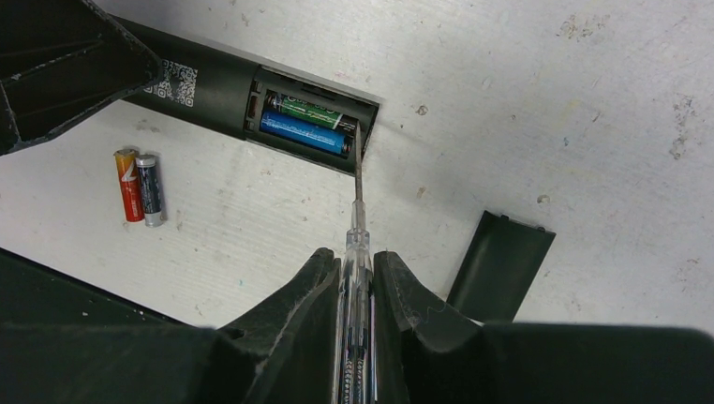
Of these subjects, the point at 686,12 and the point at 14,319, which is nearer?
the point at 686,12

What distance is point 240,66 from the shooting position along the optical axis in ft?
0.64

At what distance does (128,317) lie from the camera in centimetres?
28.6

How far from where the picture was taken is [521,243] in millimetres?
213

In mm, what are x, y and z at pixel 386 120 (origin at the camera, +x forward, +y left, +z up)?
(206, -15, 41)

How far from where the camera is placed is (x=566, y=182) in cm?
20.4

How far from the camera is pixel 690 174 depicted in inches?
7.61

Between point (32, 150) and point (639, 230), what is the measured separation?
1.142 feet

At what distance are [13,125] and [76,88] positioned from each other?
32mm

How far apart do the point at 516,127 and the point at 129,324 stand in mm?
284

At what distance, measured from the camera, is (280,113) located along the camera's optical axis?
7.97 inches

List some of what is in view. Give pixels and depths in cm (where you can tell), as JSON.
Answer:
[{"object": "desk", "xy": [577, 121], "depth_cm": 19.2}, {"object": "cover", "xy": [496, 265], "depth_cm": 22.0}, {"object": "screwdriver", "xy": [356, 226]}]

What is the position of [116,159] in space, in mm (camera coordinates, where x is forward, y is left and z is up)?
(229, 135, 24)

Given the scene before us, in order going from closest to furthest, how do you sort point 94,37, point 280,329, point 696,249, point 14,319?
point 280,329 < point 94,37 < point 696,249 < point 14,319

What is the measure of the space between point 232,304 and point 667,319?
0.855ft

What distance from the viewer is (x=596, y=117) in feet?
0.62

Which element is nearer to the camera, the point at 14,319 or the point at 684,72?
the point at 684,72

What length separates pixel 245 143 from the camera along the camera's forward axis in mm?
223
